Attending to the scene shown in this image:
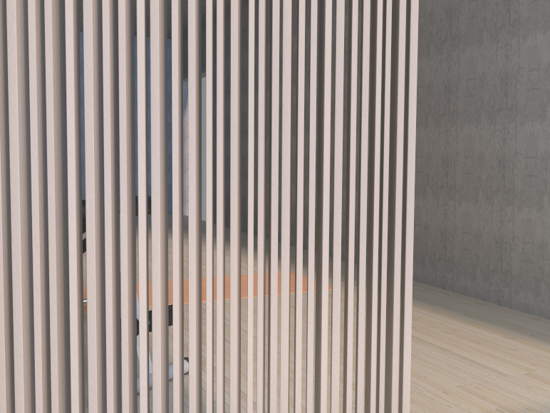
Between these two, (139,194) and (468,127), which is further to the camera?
(468,127)

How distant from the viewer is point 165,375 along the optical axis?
1.17 meters

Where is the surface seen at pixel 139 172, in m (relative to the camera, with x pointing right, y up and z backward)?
(-0.23, 0.06, -1.09)

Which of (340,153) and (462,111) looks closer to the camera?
(340,153)

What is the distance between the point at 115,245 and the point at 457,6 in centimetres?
375

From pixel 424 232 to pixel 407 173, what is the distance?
3374 millimetres

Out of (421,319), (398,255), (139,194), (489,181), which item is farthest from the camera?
(489,181)

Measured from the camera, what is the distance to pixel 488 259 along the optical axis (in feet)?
13.4

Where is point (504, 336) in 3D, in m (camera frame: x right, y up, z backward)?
(1.18, -0.67, -3.33)

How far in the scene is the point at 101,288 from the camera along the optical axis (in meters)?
1.10

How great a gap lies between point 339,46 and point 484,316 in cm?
287

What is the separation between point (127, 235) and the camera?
1089 mm

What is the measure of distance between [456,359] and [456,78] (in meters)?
2.09

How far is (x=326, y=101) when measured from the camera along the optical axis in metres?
1.24

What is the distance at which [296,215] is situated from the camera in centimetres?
124

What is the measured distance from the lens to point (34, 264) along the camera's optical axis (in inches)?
40.3

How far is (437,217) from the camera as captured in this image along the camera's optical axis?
4483mm

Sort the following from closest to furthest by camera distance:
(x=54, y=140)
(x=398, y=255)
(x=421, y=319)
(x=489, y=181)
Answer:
(x=54, y=140) → (x=398, y=255) → (x=421, y=319) → (x=489, y=181)

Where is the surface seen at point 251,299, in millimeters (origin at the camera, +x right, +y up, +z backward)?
(-44, -177, -1201)

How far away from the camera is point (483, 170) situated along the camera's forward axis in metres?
4.08

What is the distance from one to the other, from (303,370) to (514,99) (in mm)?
2171

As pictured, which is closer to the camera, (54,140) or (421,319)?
(54,140)

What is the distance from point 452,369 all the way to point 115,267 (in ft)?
6.84
